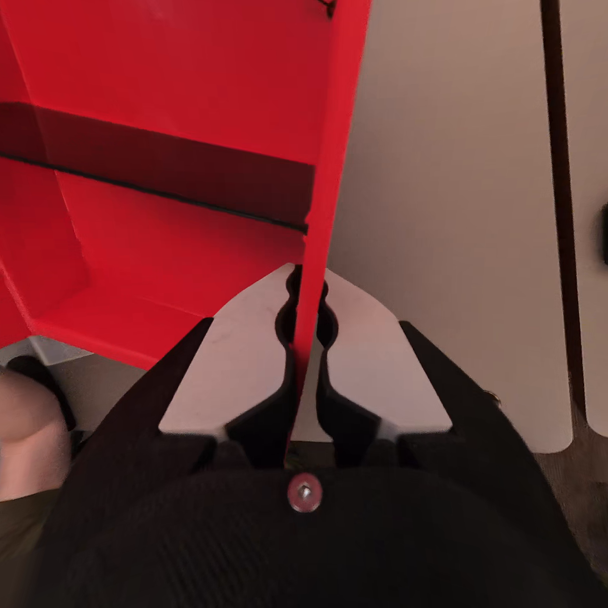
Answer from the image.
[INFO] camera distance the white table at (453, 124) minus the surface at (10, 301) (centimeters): 4
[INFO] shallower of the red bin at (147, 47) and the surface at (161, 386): surface at (161, 386)
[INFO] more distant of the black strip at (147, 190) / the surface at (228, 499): black strip at (147, 190)
